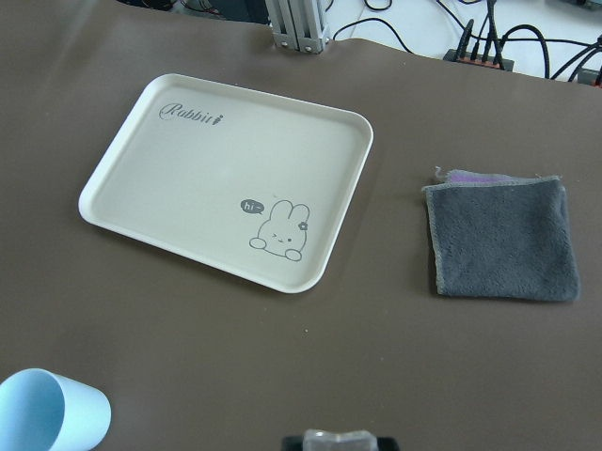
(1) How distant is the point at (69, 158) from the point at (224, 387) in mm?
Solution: About 360 mm.
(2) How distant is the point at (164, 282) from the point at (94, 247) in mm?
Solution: About 101 mm.
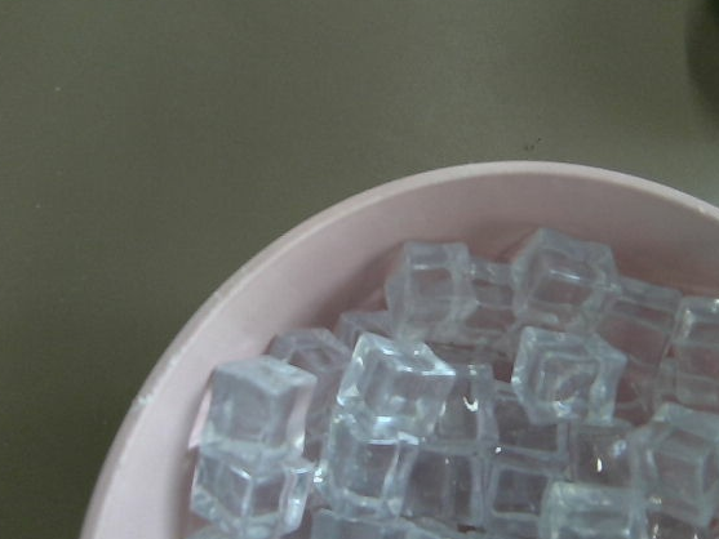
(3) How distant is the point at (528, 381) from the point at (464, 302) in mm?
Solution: About 29 mm.
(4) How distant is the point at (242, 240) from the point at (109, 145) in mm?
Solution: About 70 mm.
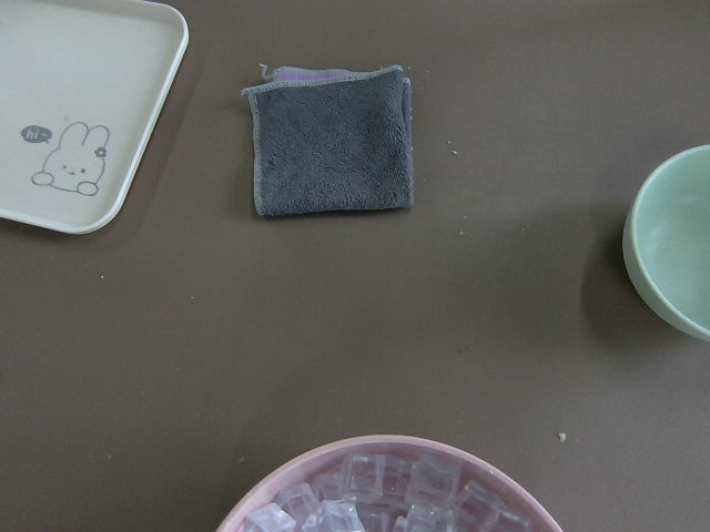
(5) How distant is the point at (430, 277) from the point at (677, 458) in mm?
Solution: About 199 mm.
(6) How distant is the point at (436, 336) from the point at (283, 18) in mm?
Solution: About 310 mm.
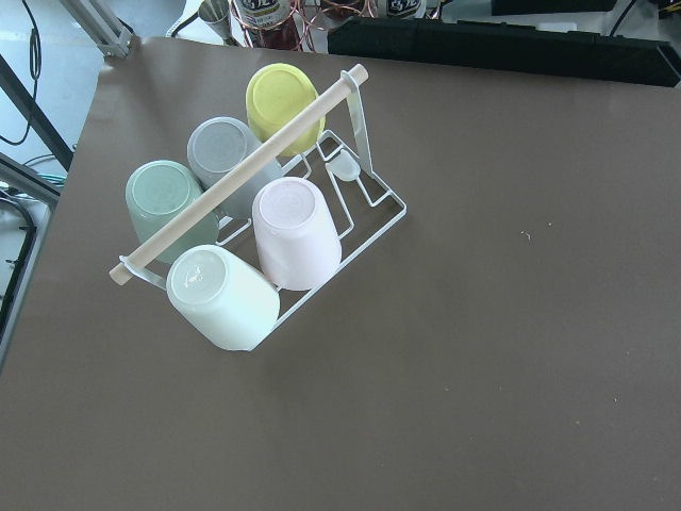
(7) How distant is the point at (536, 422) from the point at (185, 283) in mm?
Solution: About 343 mm.
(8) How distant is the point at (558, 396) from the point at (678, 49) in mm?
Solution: About 512 mm.
